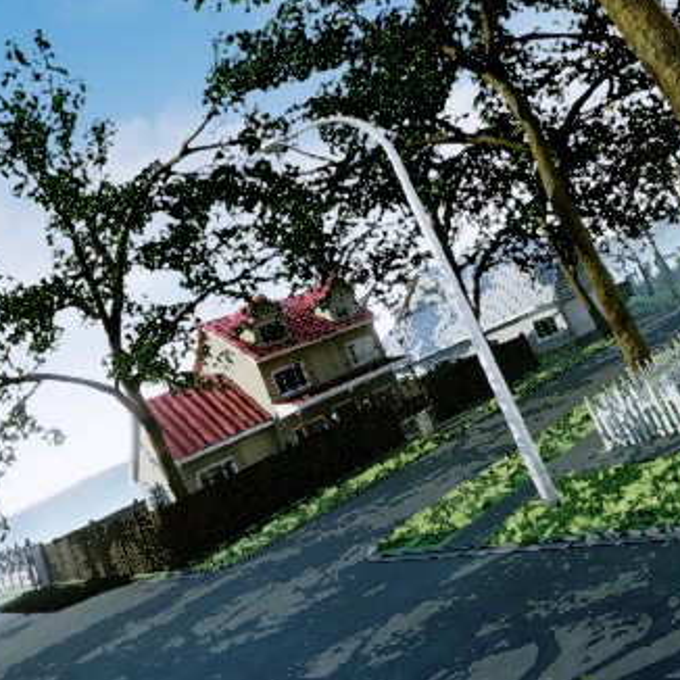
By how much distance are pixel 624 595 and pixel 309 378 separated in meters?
28.2

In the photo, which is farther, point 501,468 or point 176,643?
point 501,468

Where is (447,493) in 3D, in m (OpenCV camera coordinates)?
(2.81, 3.79, 17.96)

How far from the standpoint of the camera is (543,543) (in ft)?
36.8

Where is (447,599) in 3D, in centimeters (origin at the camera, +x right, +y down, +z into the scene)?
(165, 379, 1076)

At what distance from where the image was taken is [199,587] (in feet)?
68.1

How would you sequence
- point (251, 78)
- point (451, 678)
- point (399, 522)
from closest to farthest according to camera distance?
1. point (451, 678)
2. point (399, 522)
3. point (251, 78)

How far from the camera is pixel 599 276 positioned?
2093 cm

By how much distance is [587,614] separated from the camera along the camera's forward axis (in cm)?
825

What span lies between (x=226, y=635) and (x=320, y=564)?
291 centimetres

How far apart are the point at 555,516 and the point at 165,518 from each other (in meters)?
17.1

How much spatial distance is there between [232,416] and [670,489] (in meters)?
26.1

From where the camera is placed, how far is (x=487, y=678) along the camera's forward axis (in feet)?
26.0

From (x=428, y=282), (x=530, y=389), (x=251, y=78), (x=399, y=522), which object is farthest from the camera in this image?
(x=428, y=282)

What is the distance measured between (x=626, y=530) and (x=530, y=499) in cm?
379

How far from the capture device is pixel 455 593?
10.8m

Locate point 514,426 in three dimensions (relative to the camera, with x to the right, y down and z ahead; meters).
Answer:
(3.21, 1.50, 12.49)

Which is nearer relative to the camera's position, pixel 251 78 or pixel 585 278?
pixel 251 78

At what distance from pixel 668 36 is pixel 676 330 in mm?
19734

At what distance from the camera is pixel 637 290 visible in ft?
202

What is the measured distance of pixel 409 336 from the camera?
54.0 m

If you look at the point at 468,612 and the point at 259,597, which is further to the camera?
the point at 259,597

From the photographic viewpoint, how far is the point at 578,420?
18862mm
